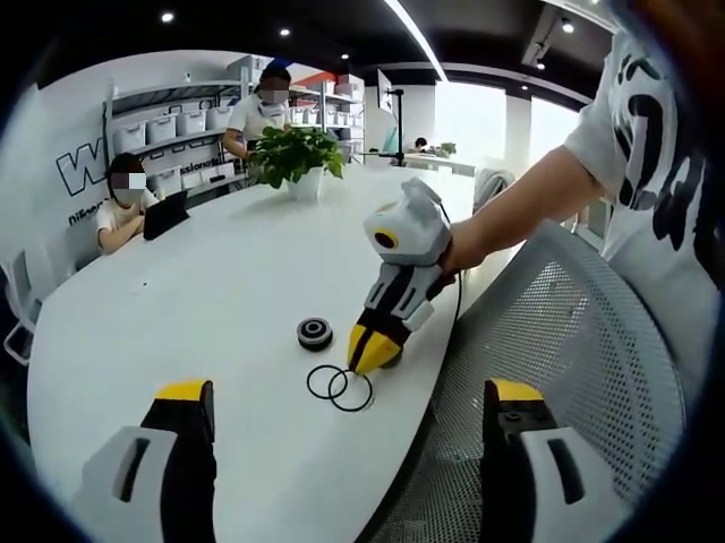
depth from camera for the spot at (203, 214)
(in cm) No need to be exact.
81 cm
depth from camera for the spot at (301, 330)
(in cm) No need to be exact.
28 cm
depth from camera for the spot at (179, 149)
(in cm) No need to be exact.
182 cm
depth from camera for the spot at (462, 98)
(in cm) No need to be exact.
375 cm
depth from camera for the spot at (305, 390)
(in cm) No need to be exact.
23 cm
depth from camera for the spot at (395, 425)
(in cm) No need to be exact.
19 cm
